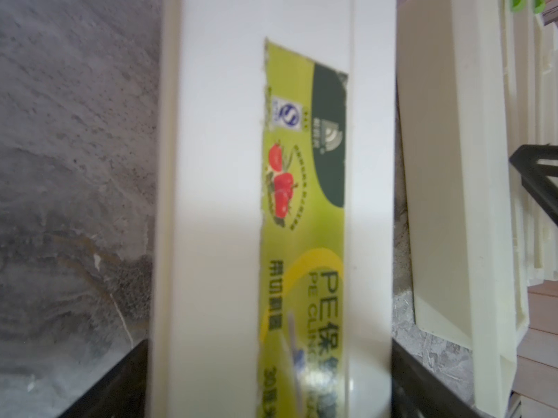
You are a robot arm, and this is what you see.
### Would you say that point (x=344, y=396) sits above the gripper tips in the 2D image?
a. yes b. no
b.

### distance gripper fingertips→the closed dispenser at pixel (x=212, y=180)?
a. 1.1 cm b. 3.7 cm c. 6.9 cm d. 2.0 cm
c.

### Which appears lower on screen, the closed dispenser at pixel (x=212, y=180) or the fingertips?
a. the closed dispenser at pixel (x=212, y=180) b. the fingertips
b.

